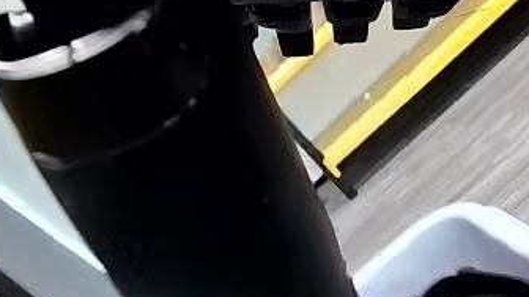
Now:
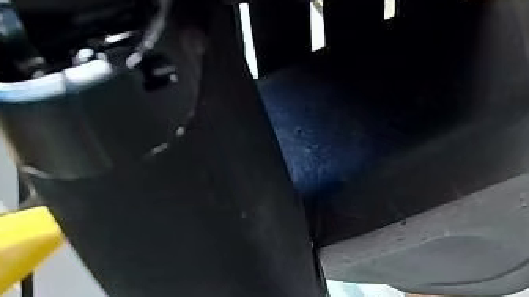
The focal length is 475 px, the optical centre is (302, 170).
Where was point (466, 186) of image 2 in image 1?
moved
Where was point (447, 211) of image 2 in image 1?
moved
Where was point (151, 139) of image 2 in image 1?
on the gripper
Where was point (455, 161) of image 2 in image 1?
moved
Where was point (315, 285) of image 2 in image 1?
on the gripper
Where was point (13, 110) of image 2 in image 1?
on the gripper
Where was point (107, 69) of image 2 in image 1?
moved
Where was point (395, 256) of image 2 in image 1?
moved
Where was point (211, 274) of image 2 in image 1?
on the gripper
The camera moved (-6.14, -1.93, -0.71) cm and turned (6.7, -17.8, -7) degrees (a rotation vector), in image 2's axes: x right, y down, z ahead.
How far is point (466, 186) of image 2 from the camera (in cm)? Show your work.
Match in image 1: it moved, so can't triangulate
Depth ≈ 7.7 cm
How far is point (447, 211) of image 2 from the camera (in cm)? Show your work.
Match in image 1: it moved, so can't triangulate
Depth ≈ 7.9 cm
